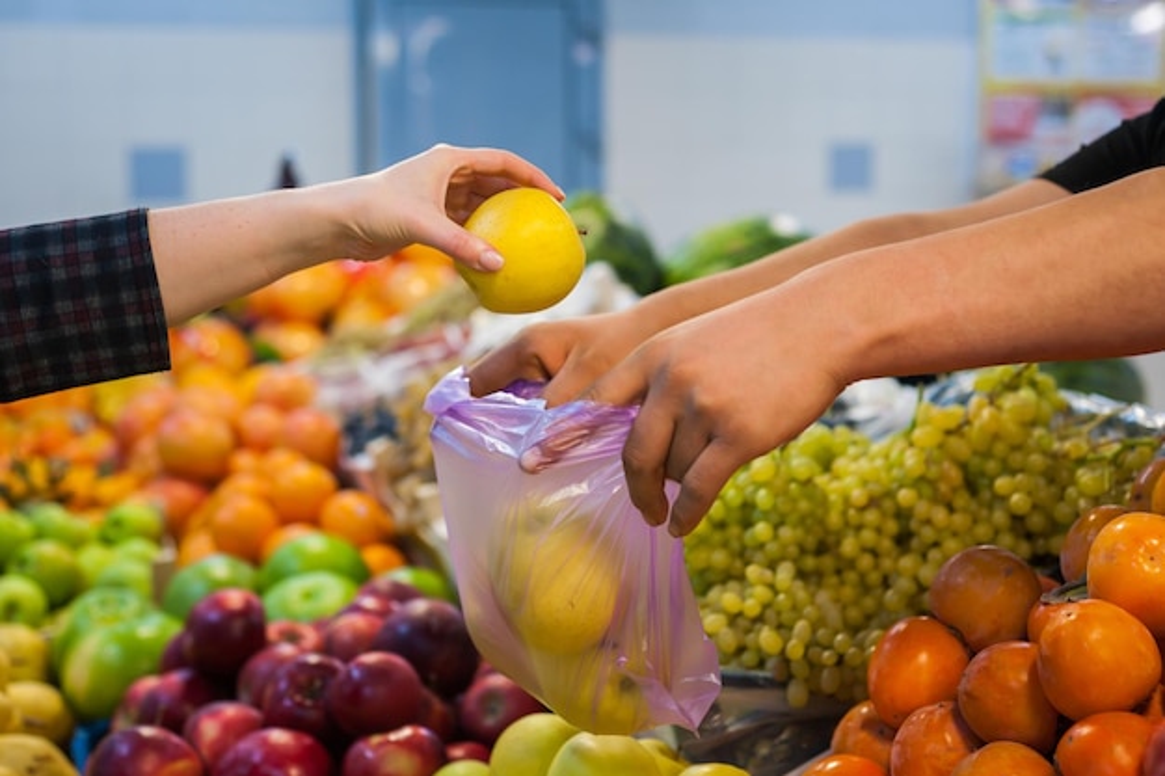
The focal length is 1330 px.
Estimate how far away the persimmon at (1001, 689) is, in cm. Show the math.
Opposite edges: (1021, 640), (1022, 743)
Physical span ≈ 7.6 cm
Apparent span = √((1022 − 1021)² + (743 − 640)²) = 103 px
Distance = focal length × physical span / apparent span = 1330 × 7.6 / 103 = 98.1 cm
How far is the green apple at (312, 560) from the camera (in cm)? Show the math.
Opposite edges: (258, 575), (366, 566)
Physical span ≈ 18.7 cm
Apparent span = √((366 − 258)² + (575 − 566)²) = 108 px
Distance = focal length × physical span / apparent span = 1330 × 18.7 / 108 = 230.3 cm
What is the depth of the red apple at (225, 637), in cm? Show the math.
Opposite edges: (226, 588), (226, 676)
Physical span ≈ 11.5 cm
Apparent span = 676 − 588 = 88 px
Distance = focal length × physical span / apparent span = 1330 × 11.5 / 88 = 173.8 cm
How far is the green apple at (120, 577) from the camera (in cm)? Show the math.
Opposite edges: (94, 578), (152, 591)
Physical span ≈ 10.6 cm
Apparent span = √((152 − 94)² + (591 − 578)²) = 59 px
Distance = focal length × physical span / apparent span = 1330 × 10.6 / 59 = 238.9 cm
